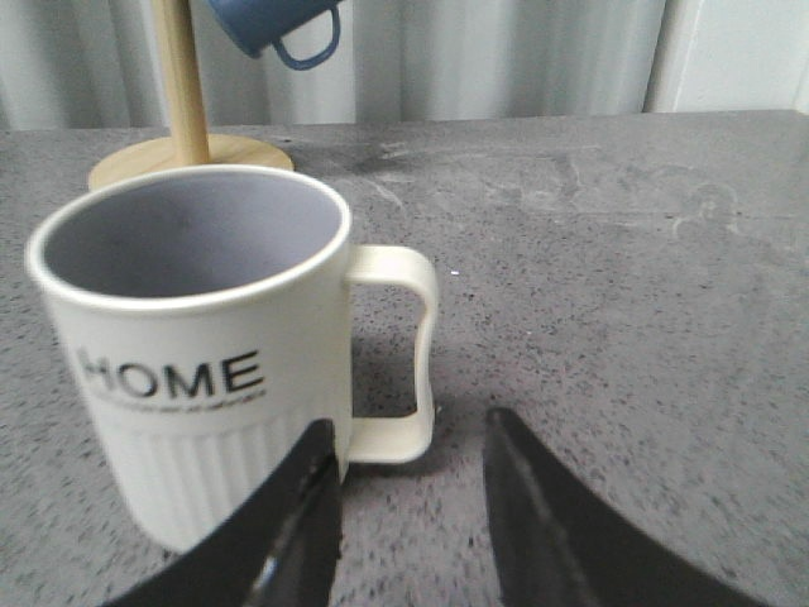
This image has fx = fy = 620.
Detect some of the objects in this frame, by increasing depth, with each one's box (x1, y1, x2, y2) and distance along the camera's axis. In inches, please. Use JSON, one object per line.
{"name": "white mug", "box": [25, 166, 437, 551], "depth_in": 5.5}
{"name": "wooden mug holder", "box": [88, 0, 293, 190], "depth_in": 15.2}

